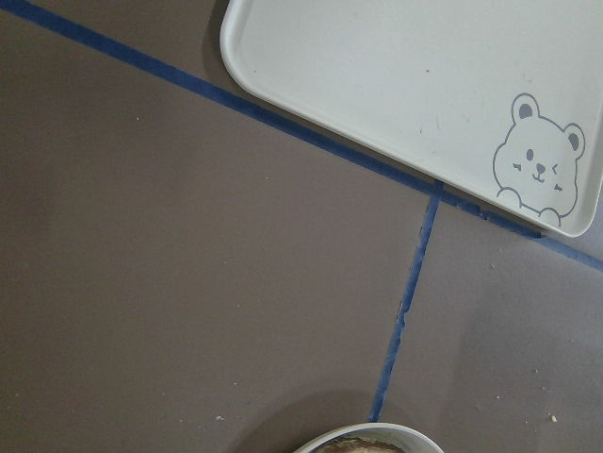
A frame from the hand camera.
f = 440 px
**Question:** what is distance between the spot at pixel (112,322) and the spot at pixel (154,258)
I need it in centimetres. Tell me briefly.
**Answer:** Roughly 4.6 centimeters in a straight line.

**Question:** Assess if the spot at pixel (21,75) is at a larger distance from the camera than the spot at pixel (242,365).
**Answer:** no

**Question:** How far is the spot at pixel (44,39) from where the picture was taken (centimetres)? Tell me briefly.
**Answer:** The camera is 24.8 centimeters from the spot at pixel (44,39).

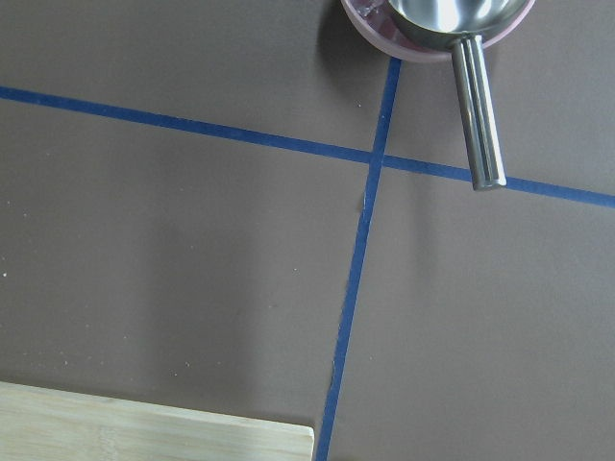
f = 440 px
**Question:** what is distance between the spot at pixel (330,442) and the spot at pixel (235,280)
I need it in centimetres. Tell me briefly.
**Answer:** Roughly 16.4 centimeters in a straight line.

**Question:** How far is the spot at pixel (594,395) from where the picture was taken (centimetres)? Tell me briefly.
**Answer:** The camera is 38.8 centimeters from the spot at pixel (594,395).

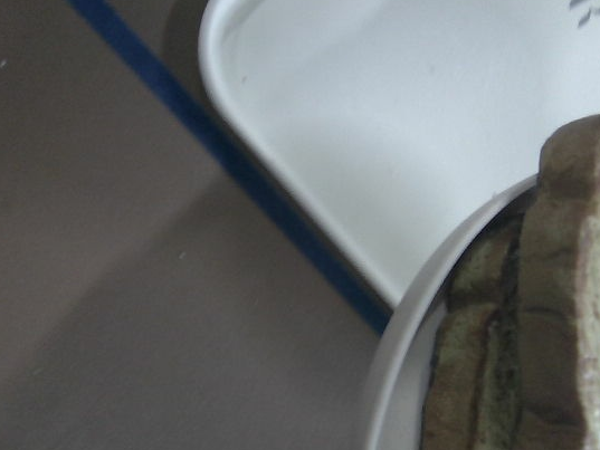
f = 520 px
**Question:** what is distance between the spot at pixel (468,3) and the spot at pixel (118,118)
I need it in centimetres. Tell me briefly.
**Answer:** Roughly 17.1 centimeters in a straight line.

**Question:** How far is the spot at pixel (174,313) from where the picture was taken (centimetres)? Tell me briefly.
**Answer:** The camera is 20.8 centimeters from the spot at pixel (174,313).

